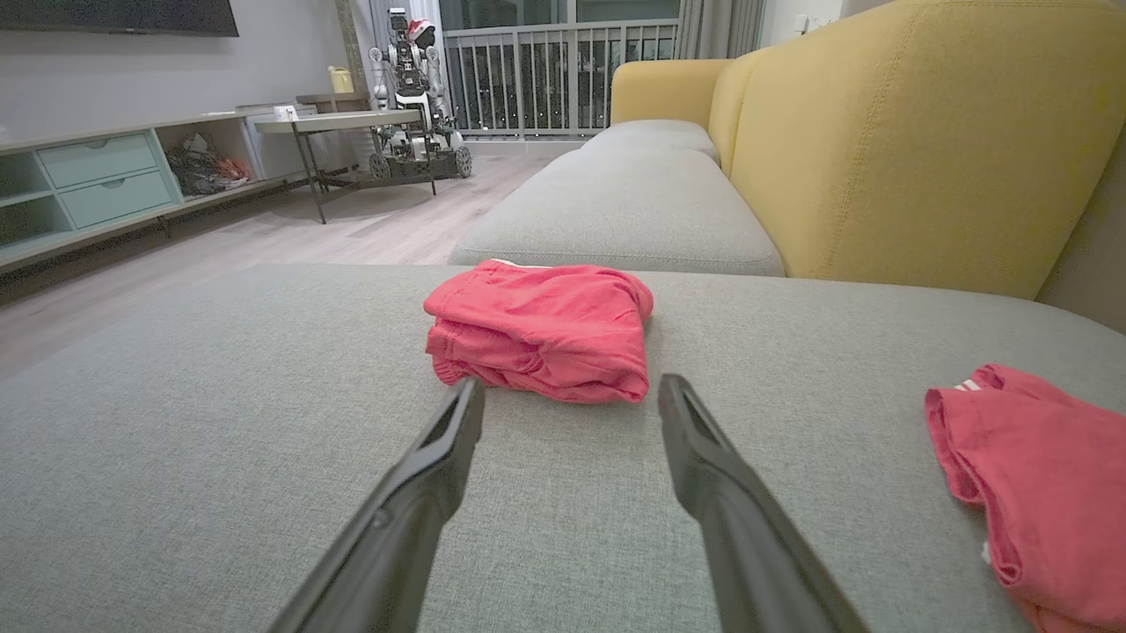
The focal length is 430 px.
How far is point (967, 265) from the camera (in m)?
0.558
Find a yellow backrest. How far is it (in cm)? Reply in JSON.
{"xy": [932, 115], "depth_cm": 48.8}
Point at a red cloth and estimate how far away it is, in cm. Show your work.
Pixel: (537, 326)
Edge pixels: (433, 325), (642, 337)
Span in the image = √((642 − 433)² + (337 − 325)²) = 209 px
Physical span ≈ 13.8 cm
Distance = focal length × physical span / span in the image = 430 × 13.8 / 209 = 28.4 cm
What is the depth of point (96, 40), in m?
1.788
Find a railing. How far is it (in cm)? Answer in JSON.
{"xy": [517, 93], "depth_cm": 385.8}
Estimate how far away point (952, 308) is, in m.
0.413
